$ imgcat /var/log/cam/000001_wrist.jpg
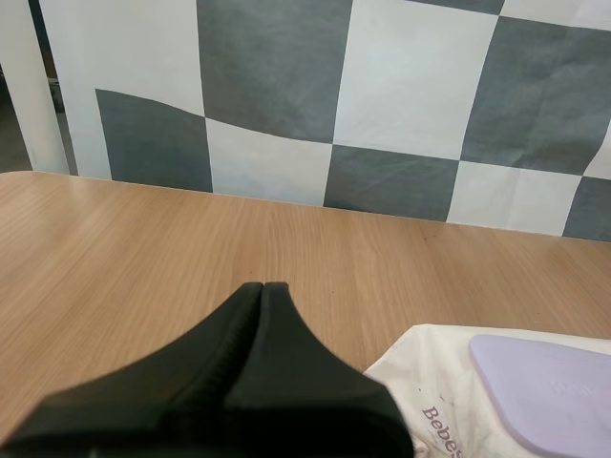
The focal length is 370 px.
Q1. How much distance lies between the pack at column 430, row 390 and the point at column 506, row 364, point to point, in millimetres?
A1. 45 millimeters

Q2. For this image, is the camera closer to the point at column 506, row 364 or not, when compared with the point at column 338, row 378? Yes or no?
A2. No

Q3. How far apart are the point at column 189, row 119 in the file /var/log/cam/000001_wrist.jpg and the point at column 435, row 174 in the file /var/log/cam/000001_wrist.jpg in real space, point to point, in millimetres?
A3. 303 millimeters

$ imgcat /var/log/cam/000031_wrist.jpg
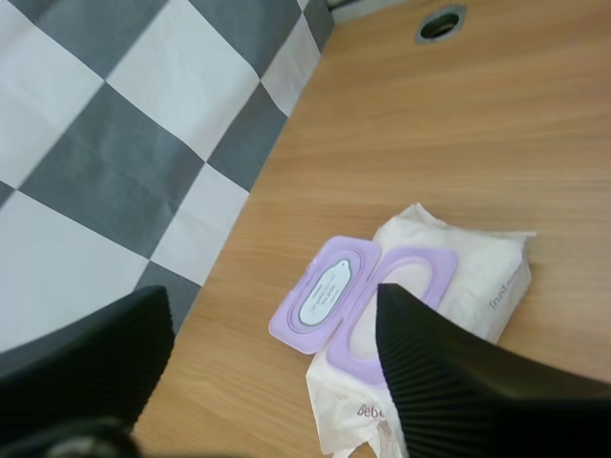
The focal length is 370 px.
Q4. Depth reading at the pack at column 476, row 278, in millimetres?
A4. 254 millimeters

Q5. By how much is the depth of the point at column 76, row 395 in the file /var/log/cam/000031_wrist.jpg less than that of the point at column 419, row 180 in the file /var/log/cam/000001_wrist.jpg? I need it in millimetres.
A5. 377 millimeters

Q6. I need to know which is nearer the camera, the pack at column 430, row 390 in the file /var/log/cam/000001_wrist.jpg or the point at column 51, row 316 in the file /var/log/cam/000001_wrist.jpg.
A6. The pack at column 430, row 390 in the file /var/log/cam/000001_wrist.jpg

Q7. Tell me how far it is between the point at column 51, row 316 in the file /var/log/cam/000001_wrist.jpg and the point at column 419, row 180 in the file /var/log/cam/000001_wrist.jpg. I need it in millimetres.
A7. 390 millimeters

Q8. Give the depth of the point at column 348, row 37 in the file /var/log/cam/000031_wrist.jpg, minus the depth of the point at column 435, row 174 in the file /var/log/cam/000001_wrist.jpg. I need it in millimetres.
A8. 217 millimeters

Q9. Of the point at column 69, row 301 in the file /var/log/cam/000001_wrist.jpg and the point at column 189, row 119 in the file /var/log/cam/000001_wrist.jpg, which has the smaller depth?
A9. The point at column 69, row 301 in the file /var/log/cam/000001_wrist.jpg

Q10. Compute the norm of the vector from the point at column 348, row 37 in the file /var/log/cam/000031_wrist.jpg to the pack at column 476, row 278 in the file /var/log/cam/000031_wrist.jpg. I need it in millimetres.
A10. 561 millimeters

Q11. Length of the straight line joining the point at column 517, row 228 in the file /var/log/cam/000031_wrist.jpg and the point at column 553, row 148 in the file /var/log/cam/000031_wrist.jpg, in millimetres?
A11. 92 millimeters

